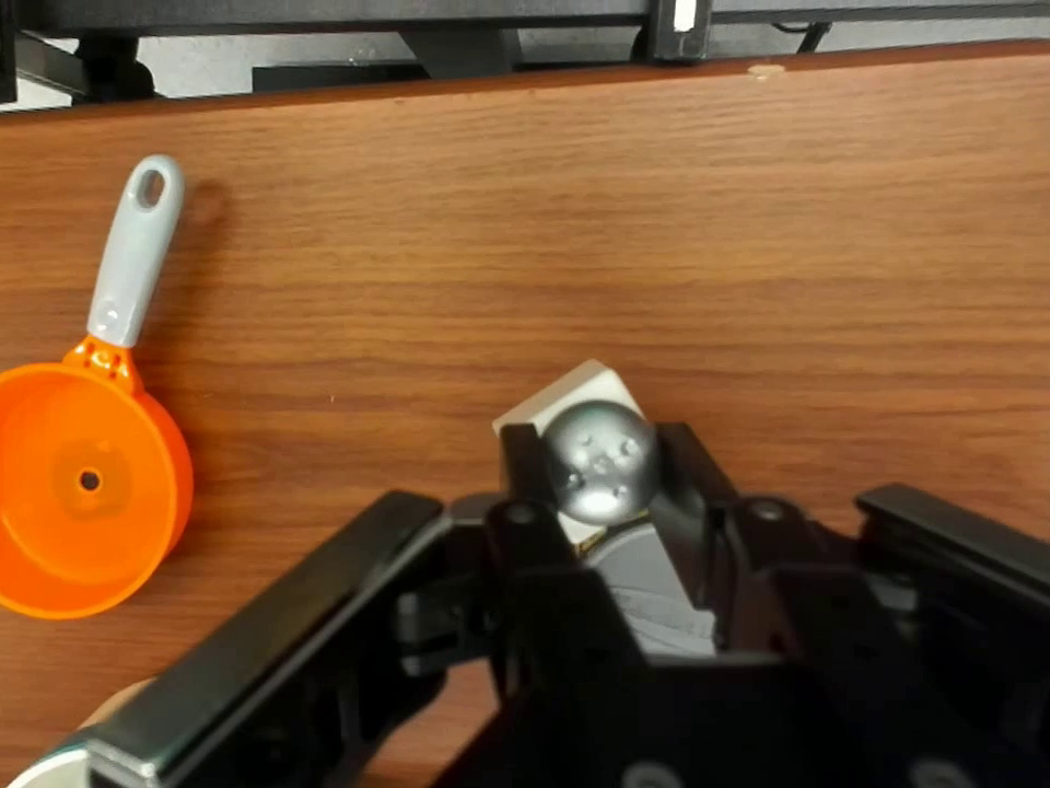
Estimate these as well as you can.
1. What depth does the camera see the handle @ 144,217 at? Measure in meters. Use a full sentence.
The estimated depth of the handle @ 144,217 from the camera is 0.259 m.
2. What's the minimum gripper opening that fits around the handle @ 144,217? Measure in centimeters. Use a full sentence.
The estimated width of the handle @ 144,217 is 1.8 cm.
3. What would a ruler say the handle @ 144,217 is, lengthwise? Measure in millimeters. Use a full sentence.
A ruler laid along the handle @ 144,217 would read about 65 mm.
